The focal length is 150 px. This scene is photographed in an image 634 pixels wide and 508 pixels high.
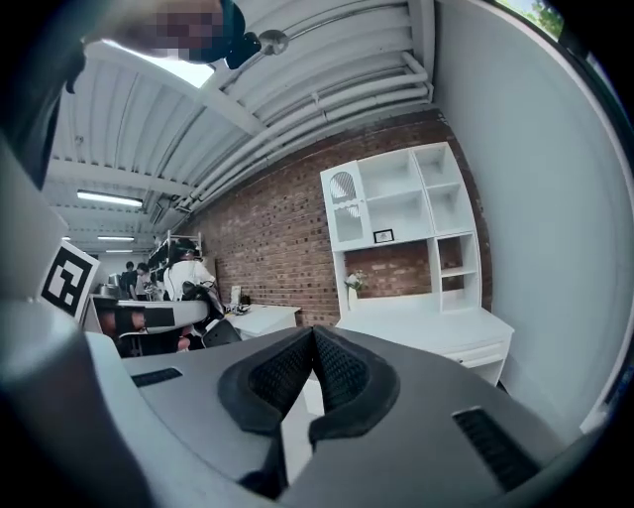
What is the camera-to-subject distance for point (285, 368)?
0.233 ft

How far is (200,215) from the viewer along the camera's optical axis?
2.50 meters

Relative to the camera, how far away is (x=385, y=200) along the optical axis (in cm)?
99.0

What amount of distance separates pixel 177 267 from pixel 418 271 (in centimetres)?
192.8

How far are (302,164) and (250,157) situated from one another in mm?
633

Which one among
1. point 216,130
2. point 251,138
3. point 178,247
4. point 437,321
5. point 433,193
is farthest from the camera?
point 251,138

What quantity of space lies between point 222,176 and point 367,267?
2252mm

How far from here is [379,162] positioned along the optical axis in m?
0.98

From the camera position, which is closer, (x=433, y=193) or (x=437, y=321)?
(x=437, y=321)

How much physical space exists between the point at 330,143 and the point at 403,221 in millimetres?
1107

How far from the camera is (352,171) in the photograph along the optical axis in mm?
996

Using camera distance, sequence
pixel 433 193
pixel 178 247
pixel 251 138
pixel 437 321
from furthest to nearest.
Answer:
pixel 251 138 → pixel 178 247 → pixel 433 193 → pixel 437 321

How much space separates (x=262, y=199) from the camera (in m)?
1.77

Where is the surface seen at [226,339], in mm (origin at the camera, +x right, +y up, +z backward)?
(-761, -772, -1053)

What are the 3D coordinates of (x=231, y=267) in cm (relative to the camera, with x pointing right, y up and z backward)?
(-123.0, -26.5, -201.1)

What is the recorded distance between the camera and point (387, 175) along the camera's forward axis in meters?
1.11

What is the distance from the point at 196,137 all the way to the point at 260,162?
920 millimetres

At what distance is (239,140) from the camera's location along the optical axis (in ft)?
5.17

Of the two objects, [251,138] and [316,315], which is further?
[251,138]

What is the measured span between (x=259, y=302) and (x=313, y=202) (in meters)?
1.36

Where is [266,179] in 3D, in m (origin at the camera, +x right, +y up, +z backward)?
(-0.617, 0.888, -1.750)

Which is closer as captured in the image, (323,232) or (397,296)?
(397,296)

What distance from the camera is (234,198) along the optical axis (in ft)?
6.63
